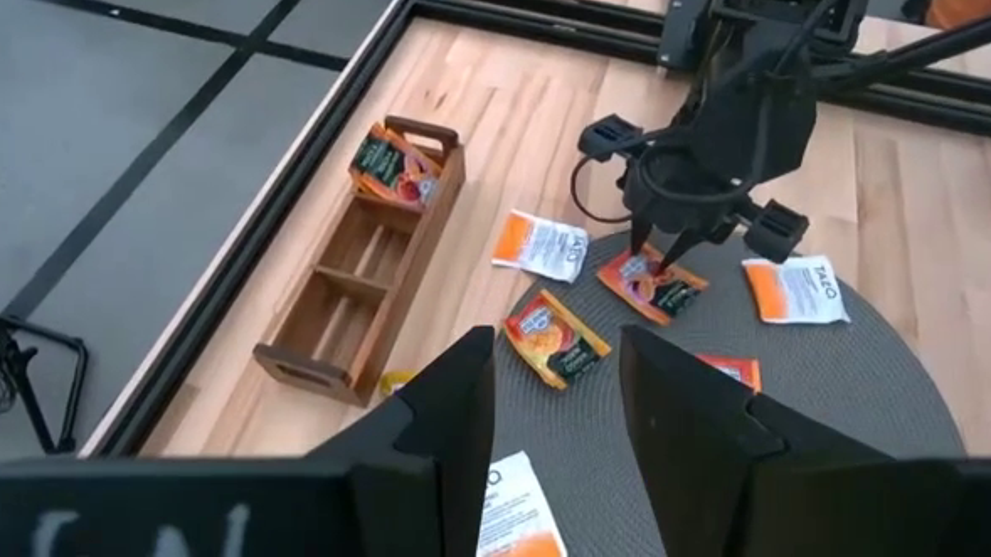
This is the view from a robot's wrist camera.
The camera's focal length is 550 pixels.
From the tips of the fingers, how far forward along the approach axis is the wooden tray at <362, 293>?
About 12.1in
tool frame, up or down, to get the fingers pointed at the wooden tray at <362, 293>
Down
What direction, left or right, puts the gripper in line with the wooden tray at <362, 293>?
Left
